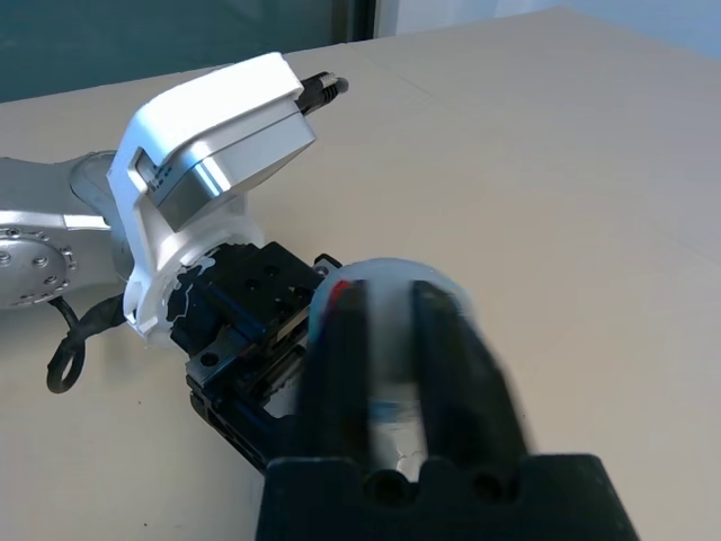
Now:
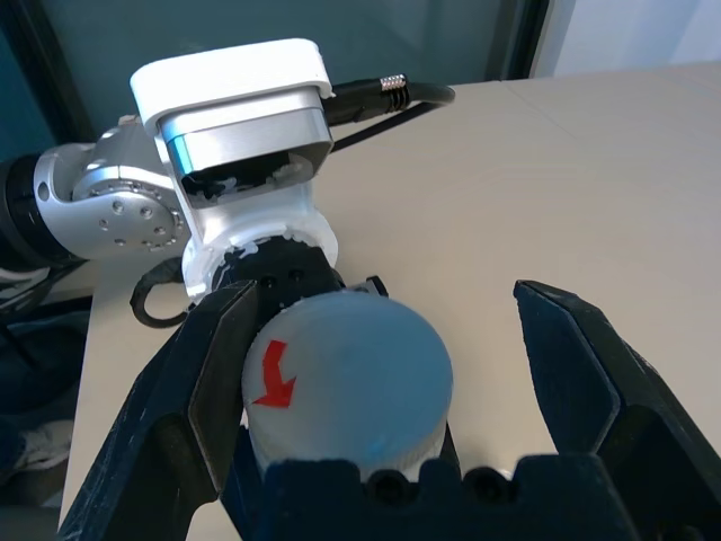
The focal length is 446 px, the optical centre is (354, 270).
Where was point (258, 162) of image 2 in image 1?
moved
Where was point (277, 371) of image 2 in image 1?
moved
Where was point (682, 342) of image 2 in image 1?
[557, 269]
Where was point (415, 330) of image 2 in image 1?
moved
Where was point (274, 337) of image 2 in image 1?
moved
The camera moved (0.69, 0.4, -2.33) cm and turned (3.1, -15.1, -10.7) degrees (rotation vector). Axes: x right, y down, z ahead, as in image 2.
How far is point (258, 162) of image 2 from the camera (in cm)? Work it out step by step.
Match in image 1: it moved, so can't triangulate
Depth by eye: about 13.1 cm
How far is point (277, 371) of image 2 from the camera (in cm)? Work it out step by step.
Match in image 1: it moved, so can't triangulate
Depth by eye: about 10.6 cm
